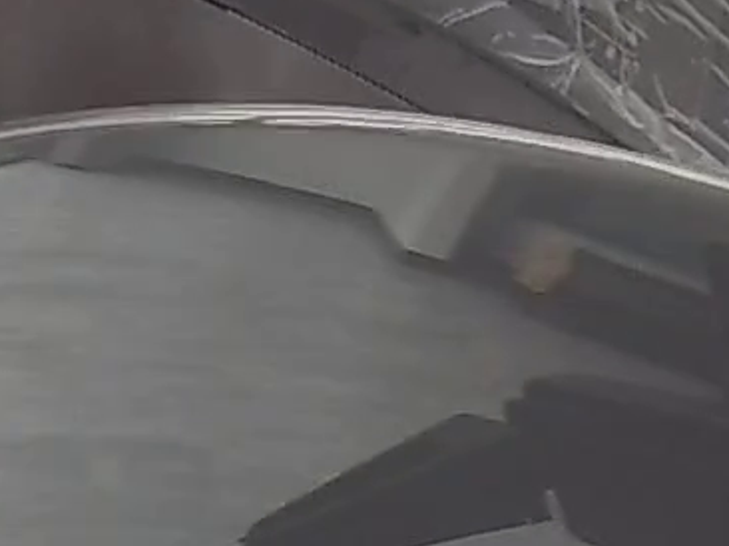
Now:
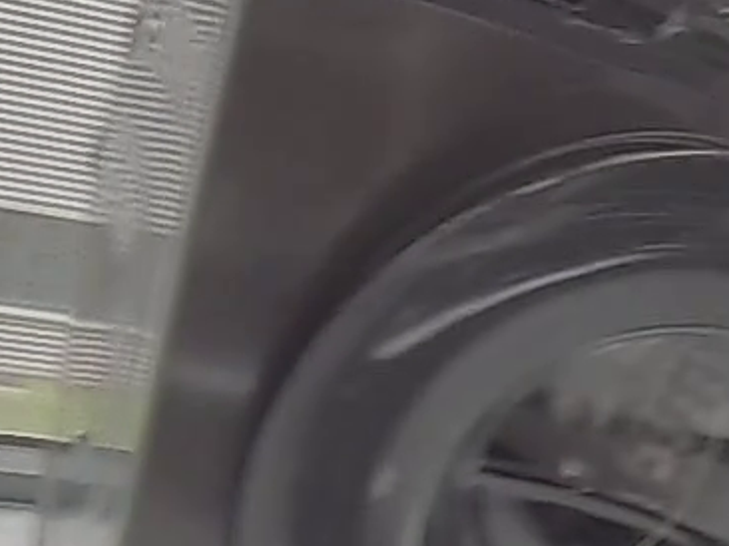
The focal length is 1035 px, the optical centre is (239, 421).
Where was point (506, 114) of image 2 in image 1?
out of view
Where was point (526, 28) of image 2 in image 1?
out of view
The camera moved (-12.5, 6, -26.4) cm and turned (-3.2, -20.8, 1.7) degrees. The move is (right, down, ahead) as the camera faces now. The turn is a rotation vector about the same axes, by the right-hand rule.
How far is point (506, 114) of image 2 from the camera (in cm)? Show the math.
In image 1: out of view, so can't triangulate
Depth by eye ≈ 49.0 cm
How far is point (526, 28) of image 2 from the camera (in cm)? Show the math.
In image 1: out of view, so can't triangulate
Depth by eye ≈ 47.0 cm
